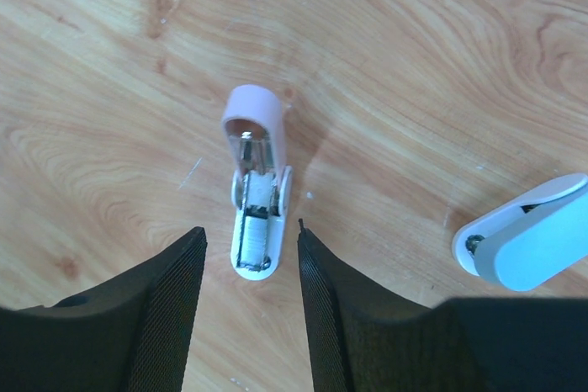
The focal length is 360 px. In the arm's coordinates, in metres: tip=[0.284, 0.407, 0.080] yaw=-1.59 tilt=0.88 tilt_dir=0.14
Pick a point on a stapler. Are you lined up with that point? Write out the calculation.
Stapler: at (519, 244)
Where the gripper would land if lowered vertically: (269, 225)
Offset right in the picture ≈ 0.109 m
Offset up in the picture ≈ -0.004 m
Picture right, in the arm's axes = (cos(yaw), sin(yaw)) = (cos(-1.59), sin(-1.59)) = (-0.019, -1.000)
Picture up, in the arm's axes = (-sin(yaw), cos(yaw)) = (1.000, -0.019)
Move = offset right · picture right + offset up · picture up = 0.109 · (-0.019, -1.000) + (-0.004) · (1.000, -0.019) = (-0.006, -0.109) m
Goal = tip + move = (0.284, 0.407) + (-0.006, -0.109) = (0.278, 0.298) m
Length of the move = √((-0.006)² + (-0.109)²) = 0.109 m
Lined up (within 0.02 m)? 0.109 ≥ 0.02, so no
